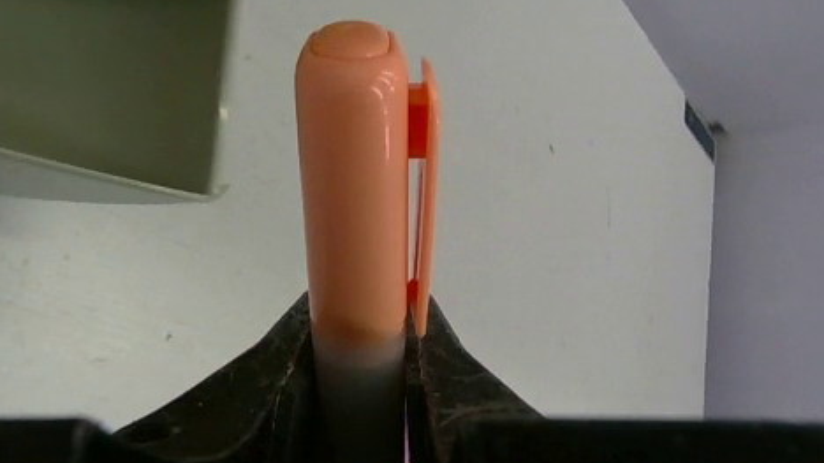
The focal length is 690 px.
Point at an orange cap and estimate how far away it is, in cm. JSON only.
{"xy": [367, 120], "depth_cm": 8.2}
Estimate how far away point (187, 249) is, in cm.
30.3
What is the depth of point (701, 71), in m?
0.825
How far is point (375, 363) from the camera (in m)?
0.100
